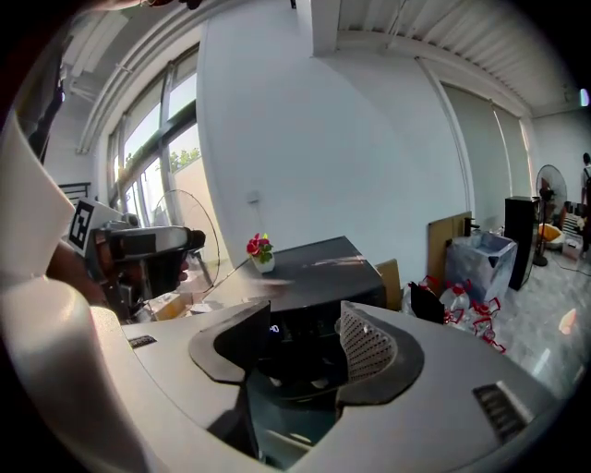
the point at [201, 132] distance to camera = 92.6 cm
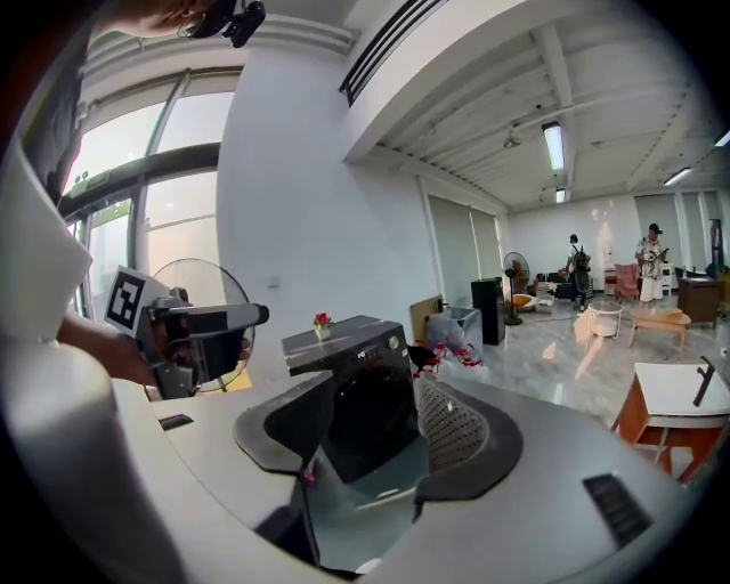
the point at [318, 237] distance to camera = 144.1 cm
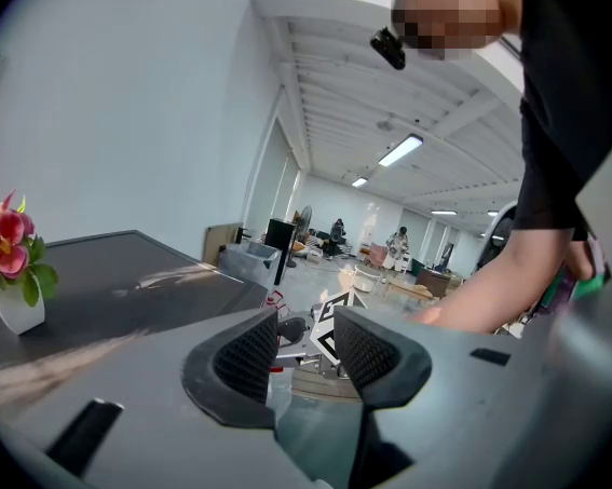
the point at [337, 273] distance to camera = 412.8 cm
